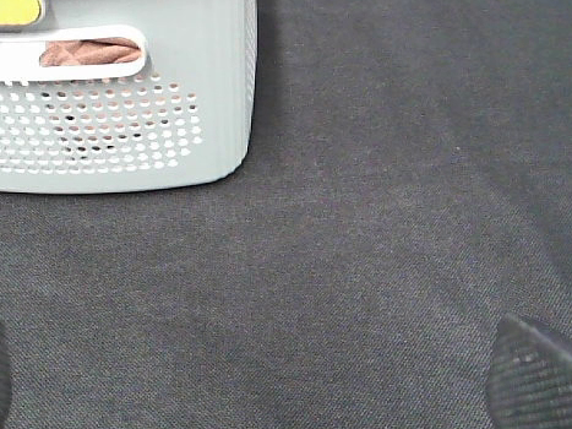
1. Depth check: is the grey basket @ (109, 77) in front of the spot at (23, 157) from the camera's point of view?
Yes.
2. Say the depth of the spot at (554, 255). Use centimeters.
It's roughly 42.0 cm from the lens.
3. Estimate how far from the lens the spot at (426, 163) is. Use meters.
Roughly 0.473 m.
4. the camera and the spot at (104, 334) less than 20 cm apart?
No.
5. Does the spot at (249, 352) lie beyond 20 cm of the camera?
Yes.
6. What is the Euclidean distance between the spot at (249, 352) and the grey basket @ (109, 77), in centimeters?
Somewhere around 18.8 cm.
